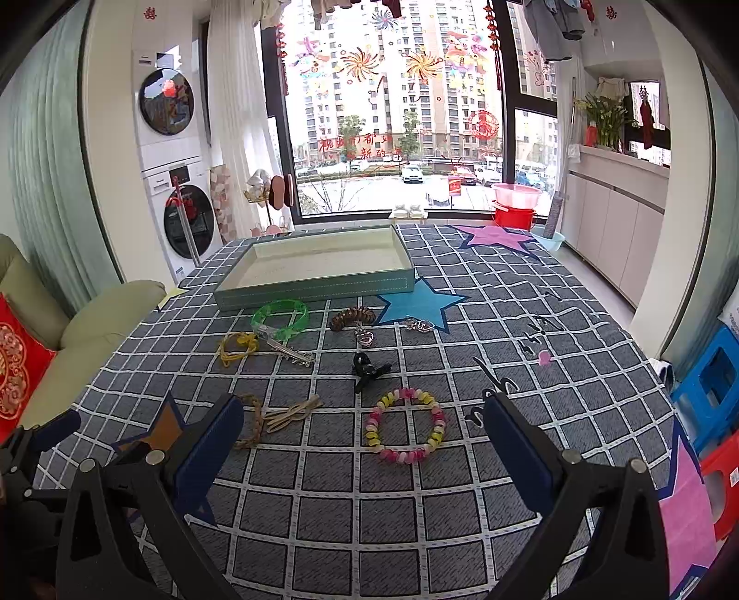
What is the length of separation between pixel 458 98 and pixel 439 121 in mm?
263

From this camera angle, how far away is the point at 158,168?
3.771 ft

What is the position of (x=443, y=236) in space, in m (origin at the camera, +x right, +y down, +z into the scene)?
(0.169, -0.164, 0.561)

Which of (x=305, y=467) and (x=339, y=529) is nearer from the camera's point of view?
(x=339, y=529)

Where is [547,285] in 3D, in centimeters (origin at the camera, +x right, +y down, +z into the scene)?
(29.3, -4.7, 37.9)

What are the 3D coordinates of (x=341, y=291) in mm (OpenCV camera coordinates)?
(-27, -32, 381)

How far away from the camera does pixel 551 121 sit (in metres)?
1.464

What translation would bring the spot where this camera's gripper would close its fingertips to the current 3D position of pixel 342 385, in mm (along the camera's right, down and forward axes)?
(-19, 29, 129)

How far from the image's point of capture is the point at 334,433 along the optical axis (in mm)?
215

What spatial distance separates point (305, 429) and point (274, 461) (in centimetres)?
3.9

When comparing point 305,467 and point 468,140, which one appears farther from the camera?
point 468,140

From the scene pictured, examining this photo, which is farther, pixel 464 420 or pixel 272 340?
pixel 272 340

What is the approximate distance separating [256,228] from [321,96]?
1.162 meters

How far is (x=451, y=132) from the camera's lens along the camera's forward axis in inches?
68.88

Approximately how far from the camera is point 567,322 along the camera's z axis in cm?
29.5

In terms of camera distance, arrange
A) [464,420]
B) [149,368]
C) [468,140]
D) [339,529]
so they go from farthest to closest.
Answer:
[468,140] → [149,368] → [464,420] → [339,529]

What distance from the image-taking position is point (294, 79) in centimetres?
159.0

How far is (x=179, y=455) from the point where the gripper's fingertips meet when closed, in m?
0.086

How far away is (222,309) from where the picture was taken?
15.19 inches

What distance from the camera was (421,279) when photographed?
414 mm

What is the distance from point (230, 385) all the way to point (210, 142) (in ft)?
7.683

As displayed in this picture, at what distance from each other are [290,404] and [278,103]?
2283 millimetres

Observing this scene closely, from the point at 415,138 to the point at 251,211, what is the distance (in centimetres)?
137.1

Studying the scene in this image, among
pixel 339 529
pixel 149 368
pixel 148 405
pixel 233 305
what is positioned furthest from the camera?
pixel 233 305

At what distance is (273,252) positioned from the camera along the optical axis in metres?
0.544

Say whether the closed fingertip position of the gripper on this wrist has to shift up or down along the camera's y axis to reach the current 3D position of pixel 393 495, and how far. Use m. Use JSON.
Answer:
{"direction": "down", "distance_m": 0.088}

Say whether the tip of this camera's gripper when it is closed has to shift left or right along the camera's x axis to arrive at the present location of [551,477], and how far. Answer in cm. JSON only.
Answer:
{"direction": "right", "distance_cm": 4.9}
